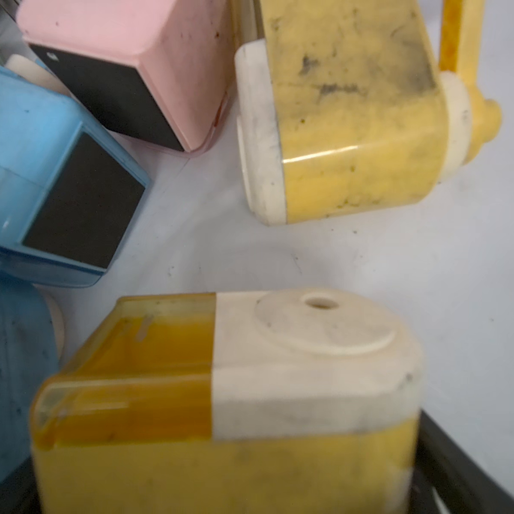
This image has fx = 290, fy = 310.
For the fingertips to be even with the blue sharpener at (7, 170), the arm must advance 0.8in.
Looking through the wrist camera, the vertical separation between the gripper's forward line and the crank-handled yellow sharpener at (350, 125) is 3.1in up.
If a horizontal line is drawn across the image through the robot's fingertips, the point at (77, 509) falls below it.
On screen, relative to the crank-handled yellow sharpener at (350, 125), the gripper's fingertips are lower.
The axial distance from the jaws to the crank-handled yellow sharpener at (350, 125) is 1.0in.
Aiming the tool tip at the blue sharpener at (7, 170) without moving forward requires 2.7in left and 2.7in up.
